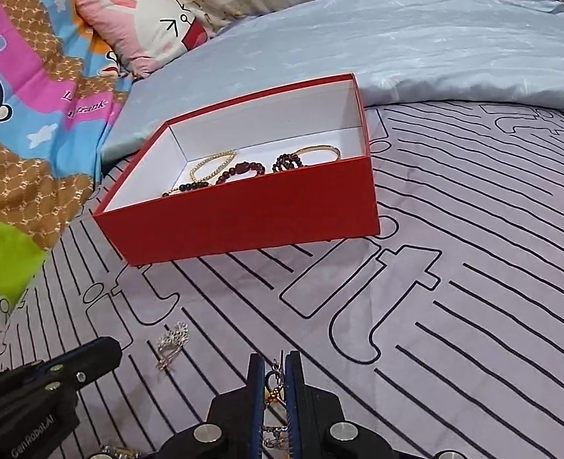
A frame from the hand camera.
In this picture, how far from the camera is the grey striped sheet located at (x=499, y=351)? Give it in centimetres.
That's 15.6 centimetres.
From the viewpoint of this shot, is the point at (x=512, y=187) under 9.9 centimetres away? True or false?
False
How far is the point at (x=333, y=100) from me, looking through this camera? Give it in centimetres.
The point at (x=333, y=100) sits about 35.9 centimetres away.
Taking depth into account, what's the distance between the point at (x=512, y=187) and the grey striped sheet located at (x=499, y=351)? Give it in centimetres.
My estimate is 15.1 centimetres.
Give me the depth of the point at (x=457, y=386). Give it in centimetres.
The point at (x=457, y=386) sits about 15.1 centimetres away.
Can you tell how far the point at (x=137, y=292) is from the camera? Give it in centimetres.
Its depth is about 27.8 centimetres.
